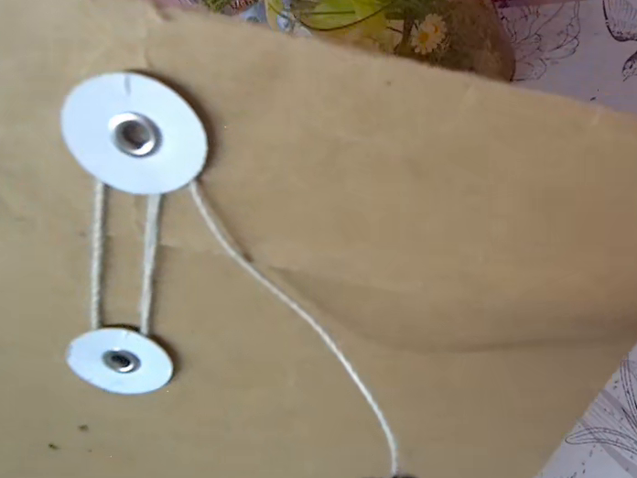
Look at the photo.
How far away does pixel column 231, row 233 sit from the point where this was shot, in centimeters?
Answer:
12.1 cm
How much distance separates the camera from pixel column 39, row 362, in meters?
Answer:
0.151 m
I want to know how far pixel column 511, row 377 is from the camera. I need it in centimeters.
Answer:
14.3 cm
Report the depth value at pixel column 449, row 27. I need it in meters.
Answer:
0.499 m
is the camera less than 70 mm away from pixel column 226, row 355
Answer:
no
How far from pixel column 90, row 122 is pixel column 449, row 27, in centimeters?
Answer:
44.7 cm
